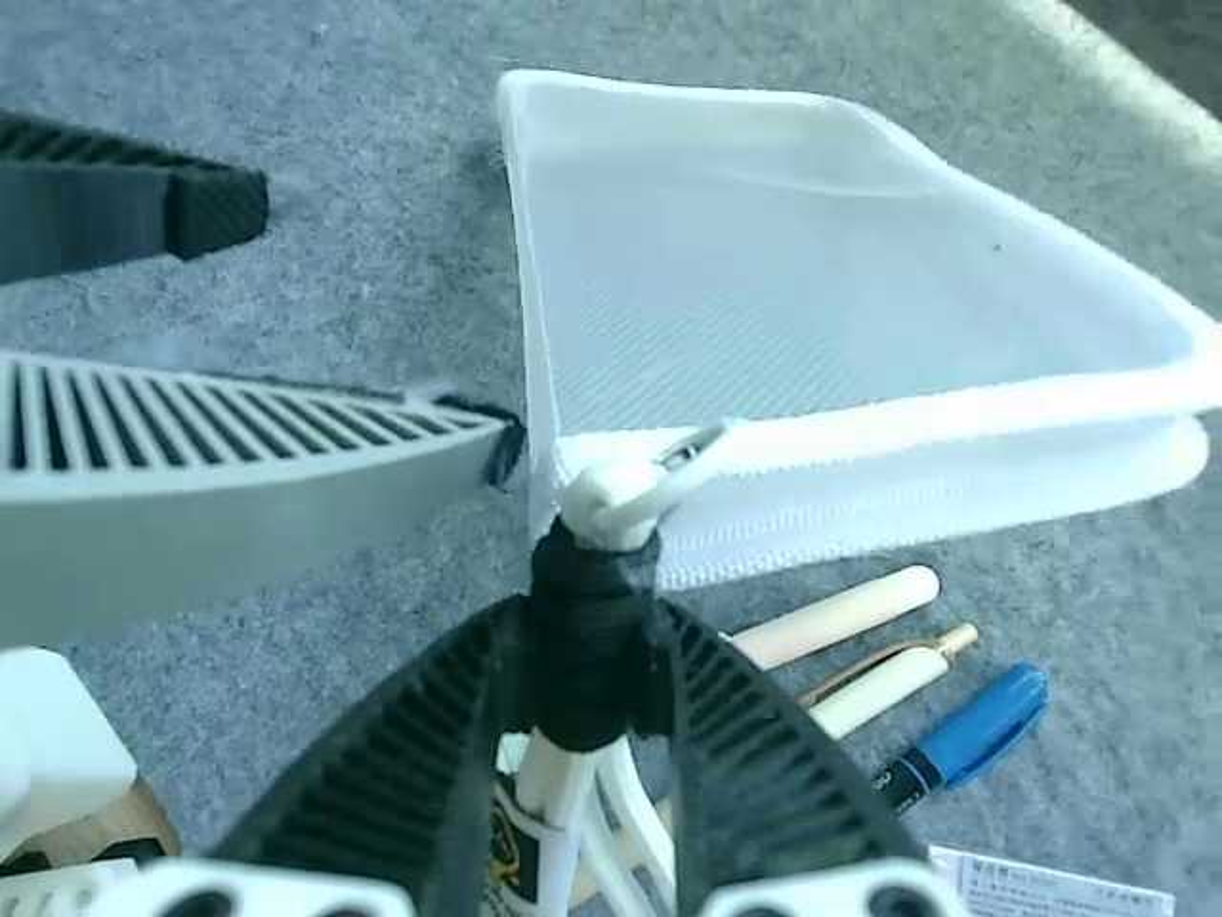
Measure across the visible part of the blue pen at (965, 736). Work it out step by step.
Real size ≈ 1.7 cm
Edges: (947, 714), (987, 765)
Size in pixels = √((987 - 947)² + (765 - 714)²) = 65 px
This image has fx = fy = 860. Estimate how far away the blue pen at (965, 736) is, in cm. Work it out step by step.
Distance from the camera = focal length × real size / size in pixels = 860 × 1.7 / 65 = 22.5 cm
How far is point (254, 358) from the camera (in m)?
0.273
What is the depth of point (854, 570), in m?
0.252
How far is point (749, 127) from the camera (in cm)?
30.7
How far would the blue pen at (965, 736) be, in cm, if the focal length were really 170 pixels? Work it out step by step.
Distance from the camera = focal length × real size / size in pixels = 170 × 1.7 / 65 = 4.4 cm
